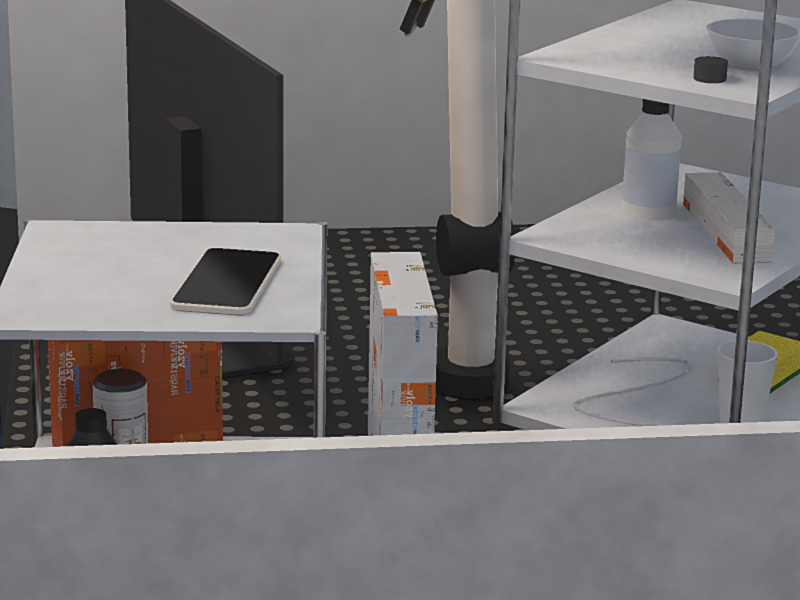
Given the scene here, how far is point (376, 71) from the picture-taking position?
9.355ft

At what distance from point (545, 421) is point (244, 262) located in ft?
1.452

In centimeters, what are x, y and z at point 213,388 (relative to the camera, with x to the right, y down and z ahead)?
(-19.1, 9.1, 212.6)

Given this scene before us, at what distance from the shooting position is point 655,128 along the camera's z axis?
228.4cm

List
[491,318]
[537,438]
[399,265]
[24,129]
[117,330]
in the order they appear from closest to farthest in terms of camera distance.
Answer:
[537,438]
[117,330]
[399,265]
[491,318]
[24,129]

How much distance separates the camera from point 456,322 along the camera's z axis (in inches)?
93.09

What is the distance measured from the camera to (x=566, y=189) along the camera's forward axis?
295.0 cm

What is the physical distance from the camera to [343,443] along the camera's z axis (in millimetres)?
1505

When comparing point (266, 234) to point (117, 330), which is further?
point (266, 234)

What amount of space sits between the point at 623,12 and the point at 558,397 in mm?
738

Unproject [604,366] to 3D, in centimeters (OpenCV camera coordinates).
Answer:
(24.0, 7.8, 243.5)

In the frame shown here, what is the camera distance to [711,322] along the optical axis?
8.586 feet

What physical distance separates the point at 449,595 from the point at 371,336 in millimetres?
556

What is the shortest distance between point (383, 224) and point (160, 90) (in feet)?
1.697

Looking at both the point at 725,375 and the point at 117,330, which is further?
the point at 725,375

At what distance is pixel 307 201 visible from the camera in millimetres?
2906

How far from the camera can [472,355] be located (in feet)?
7.777
